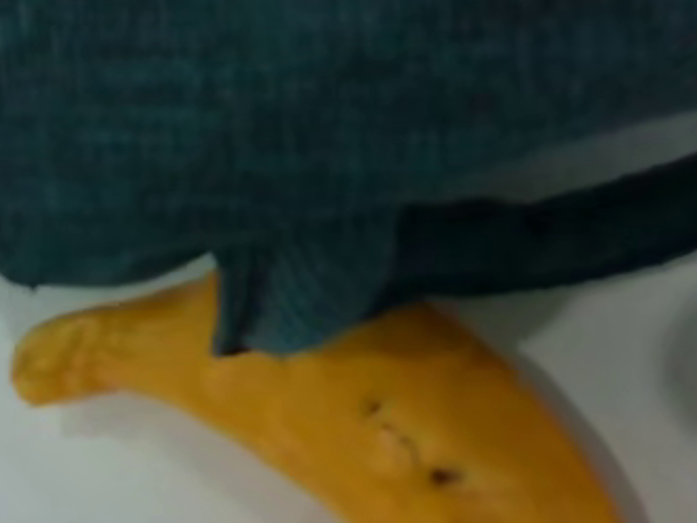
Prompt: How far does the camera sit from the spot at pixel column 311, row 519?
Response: Approx. 211 mm.

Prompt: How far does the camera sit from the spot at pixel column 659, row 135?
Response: Approx. 224 mm.

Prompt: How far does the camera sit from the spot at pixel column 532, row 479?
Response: Approx. 195 mm.

